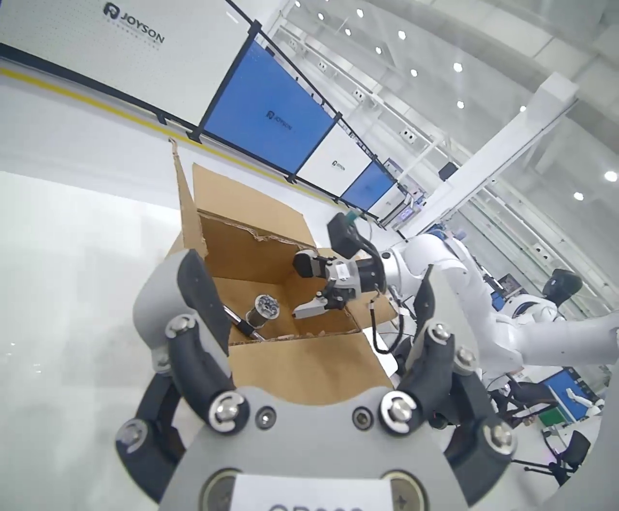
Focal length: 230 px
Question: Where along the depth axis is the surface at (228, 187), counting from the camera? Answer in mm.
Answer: Estimated at 466 mm.

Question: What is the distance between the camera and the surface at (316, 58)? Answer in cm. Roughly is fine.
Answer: I'd estimate 648 cm.

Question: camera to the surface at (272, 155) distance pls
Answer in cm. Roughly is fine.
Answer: Maybe 292 cm.

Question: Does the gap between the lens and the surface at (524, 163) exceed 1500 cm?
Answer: no

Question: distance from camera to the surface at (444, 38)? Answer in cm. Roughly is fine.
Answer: 675 cm from the camera.

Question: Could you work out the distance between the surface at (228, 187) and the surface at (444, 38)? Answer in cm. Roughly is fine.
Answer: They're about 1015 cm apart.

